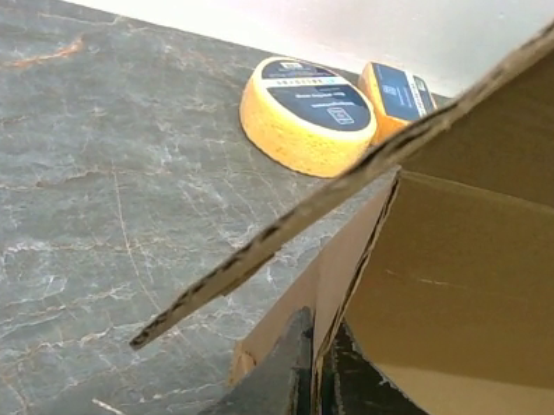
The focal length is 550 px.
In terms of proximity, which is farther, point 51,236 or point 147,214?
point 147,214

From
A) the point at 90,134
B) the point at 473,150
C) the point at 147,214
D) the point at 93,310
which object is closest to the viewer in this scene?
the point at 473,150

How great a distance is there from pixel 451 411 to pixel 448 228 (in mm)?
141

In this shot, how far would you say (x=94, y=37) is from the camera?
468mm

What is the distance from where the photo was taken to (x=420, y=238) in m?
0.13

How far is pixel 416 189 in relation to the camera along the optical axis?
110mm

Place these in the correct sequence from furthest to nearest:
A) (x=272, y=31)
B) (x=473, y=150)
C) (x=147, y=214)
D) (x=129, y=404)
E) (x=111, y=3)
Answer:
(x=272, y=31) > (x=111, y=3) > (x=147, y=214) > (x=129, y=404) > (x=473, y=150)

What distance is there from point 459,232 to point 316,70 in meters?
0.37

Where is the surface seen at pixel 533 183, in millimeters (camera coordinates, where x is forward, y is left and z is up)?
(107, -52, 5)

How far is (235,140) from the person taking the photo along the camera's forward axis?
43.1cm

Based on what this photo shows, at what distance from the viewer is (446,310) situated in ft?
0.56

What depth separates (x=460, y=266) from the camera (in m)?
0.14

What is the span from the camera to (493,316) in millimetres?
173

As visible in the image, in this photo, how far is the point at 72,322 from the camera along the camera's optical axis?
271 millimetres

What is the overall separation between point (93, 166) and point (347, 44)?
0.36m

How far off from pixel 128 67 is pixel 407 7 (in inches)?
12.54

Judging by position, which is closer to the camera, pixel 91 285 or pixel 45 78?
pixel 91 285

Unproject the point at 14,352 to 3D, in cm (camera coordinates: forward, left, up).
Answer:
(25.1, 11.7, -6.6)

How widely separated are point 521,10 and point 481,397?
54.7 cm

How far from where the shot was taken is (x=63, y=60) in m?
0.43

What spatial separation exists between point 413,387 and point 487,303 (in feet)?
0.25

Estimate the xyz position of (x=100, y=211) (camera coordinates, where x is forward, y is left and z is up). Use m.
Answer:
(0.330, 0.102, -0.003)

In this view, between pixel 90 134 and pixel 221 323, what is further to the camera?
pixel 90 134
